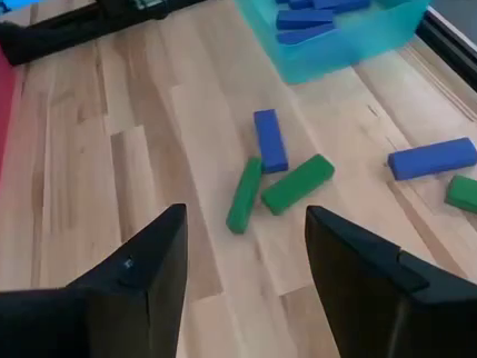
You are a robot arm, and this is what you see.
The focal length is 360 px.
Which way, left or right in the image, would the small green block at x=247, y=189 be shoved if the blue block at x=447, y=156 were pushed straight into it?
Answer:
left
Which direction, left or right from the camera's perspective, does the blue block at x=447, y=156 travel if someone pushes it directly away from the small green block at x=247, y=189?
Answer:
right
